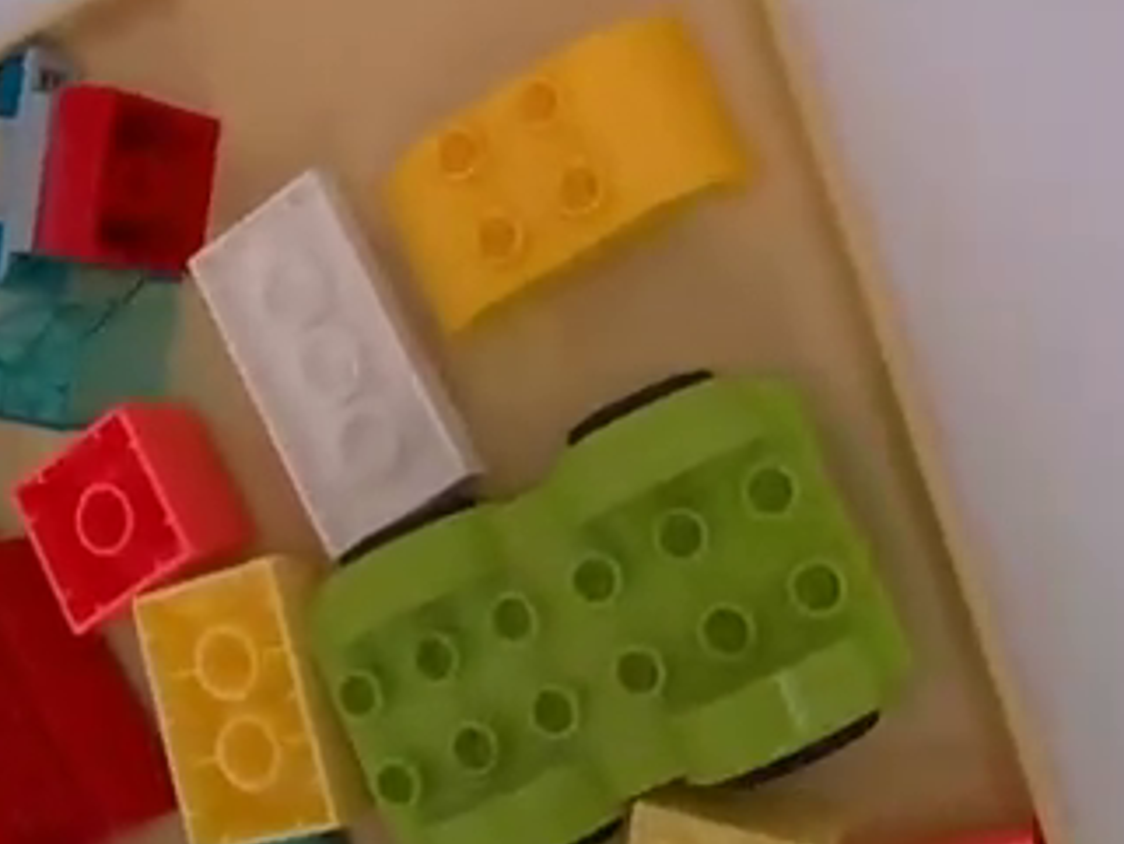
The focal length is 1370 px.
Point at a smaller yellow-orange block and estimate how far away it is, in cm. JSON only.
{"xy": [243, 709], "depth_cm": 24.2}
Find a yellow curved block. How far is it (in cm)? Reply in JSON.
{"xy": [558, 169], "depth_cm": 22.4}
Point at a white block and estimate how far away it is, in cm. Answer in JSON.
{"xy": [334, 358], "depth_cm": 24.7}
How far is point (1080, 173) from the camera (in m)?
0.22
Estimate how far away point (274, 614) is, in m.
0.24
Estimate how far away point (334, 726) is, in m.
0.24
